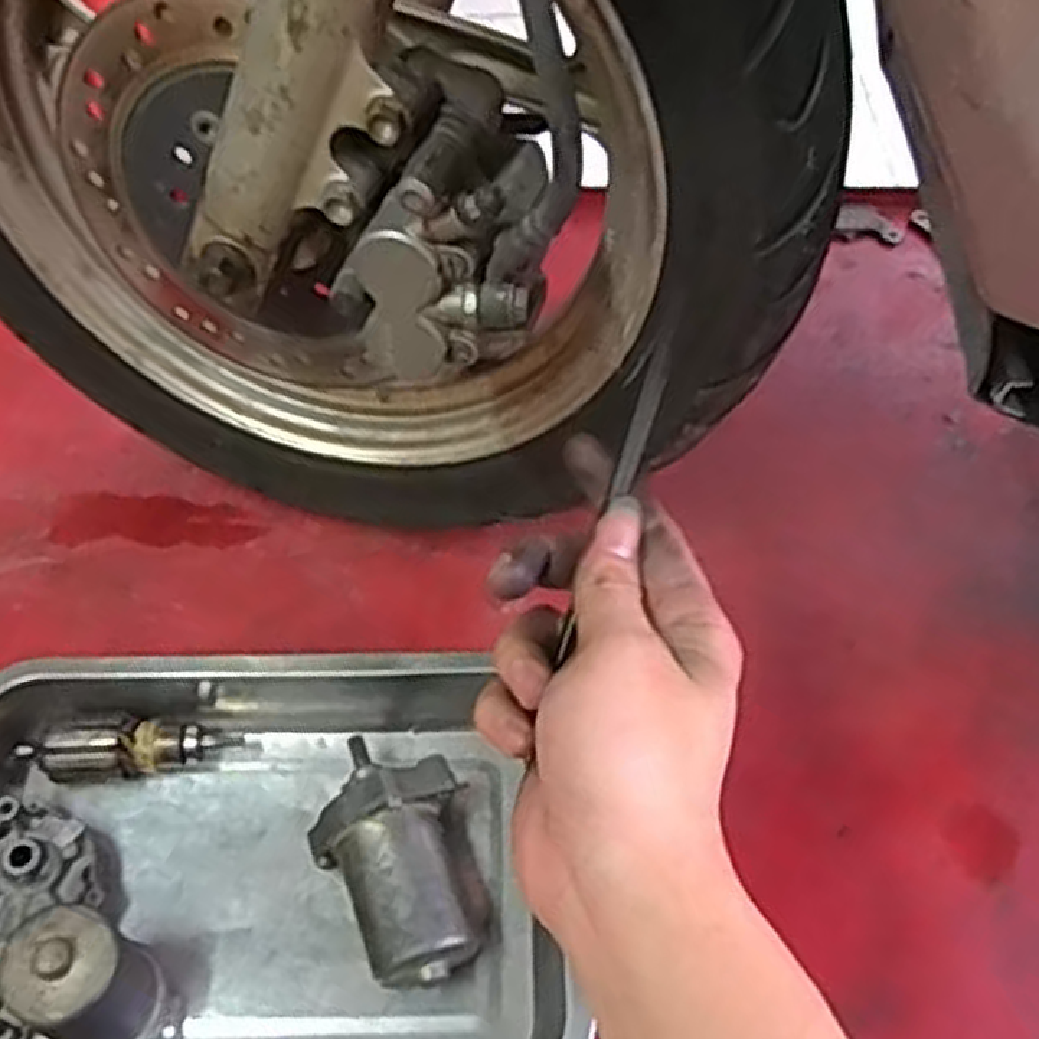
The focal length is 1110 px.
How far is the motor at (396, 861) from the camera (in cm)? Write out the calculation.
Edge pixels: (358, 735), (402, 989)
True span: about 12.3 cm
Apparent span = sqrt((402 - 358)^2 + (989 - 735)^2) = 258 px
Distance from the camera = focal length * true span / apparent span = 1110 * 12.3 / 258 = 52.9 cm
